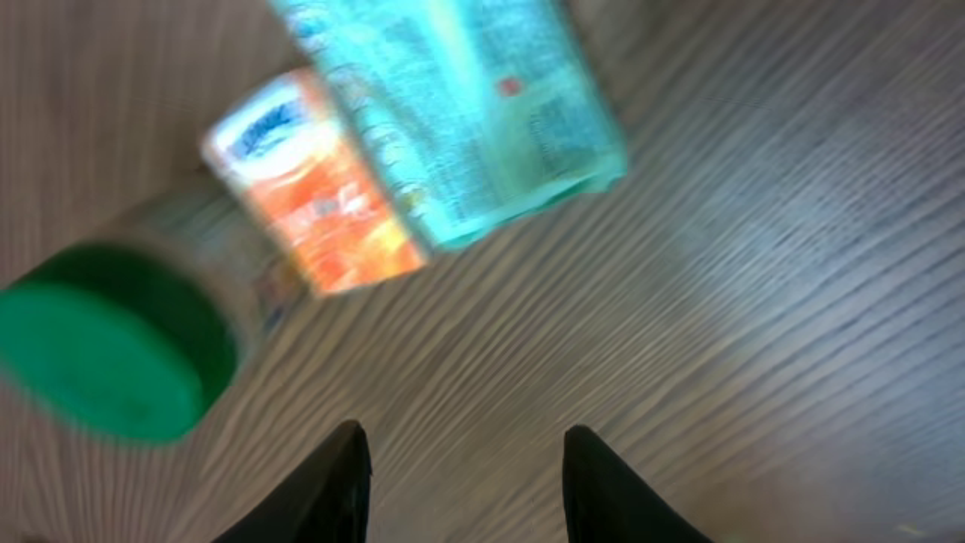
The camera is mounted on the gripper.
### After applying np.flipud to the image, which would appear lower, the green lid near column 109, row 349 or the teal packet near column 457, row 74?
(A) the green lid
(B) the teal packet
B

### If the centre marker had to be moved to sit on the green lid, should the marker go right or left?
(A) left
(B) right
A

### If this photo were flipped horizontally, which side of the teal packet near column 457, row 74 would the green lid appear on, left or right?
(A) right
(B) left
A

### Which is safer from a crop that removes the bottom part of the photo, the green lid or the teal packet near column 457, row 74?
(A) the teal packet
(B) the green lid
A

